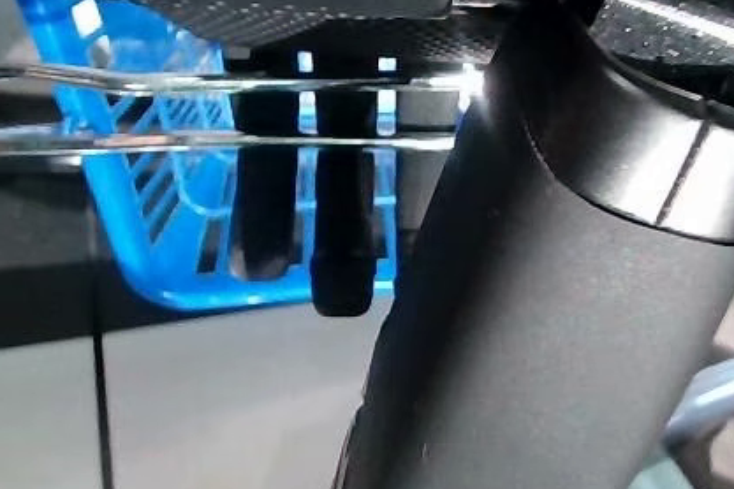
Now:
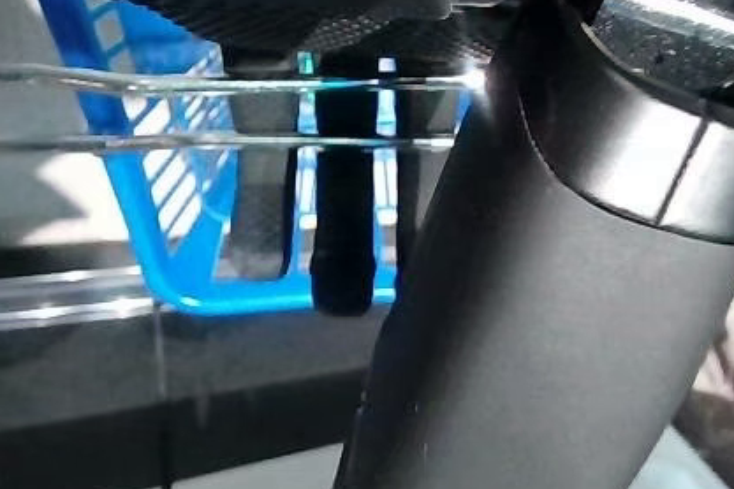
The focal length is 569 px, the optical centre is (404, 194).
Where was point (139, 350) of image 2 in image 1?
[70, 209]
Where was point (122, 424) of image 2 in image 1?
[49, 278]
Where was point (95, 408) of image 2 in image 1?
[22, 261]
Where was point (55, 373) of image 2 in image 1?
out of view
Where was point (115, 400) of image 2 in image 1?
[43, 254]
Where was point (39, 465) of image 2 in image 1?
out of view
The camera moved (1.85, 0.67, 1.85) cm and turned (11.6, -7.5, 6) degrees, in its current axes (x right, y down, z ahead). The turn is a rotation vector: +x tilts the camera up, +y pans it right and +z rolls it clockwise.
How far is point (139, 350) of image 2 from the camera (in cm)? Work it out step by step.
Match in image 1: (70, 209)
Lens distortion: small
Without the rotation = (70, 209) rotated by (-11.6, 7.5, -6) degrees = (164, 352)
Disparity in x = 164 - 139 = 25 px
Pixels from centre = 164 - 404 = -240 px
Depth = (focal length × move right - pixels from centre × move ahead) / disparity = (569 × 1.85 - (-240) × 1.85) / 25 = (1052.65 - (-444)) / 25 = 1496.65 / 25 = 59.9 cm
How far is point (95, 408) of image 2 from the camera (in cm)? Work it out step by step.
Match in image 1: (22, 261)
Lens distortion: small
Without the rotation = (22, 261) rotated by (-11.6, 7.5, -6) degrees = (121, 408)
Disparity in x = 121 - 95 = 26 px
Pixels from centre = 121 - 404 = -283 px
Depth = (focal length × move right - pixels from centre × move ahead) / disparity = (569 × 1.85 - (-283) × 1.85) / 26 = (1052.65 - (-523.55)) / 26 = 1576.2 / 26 = 60.6 cm
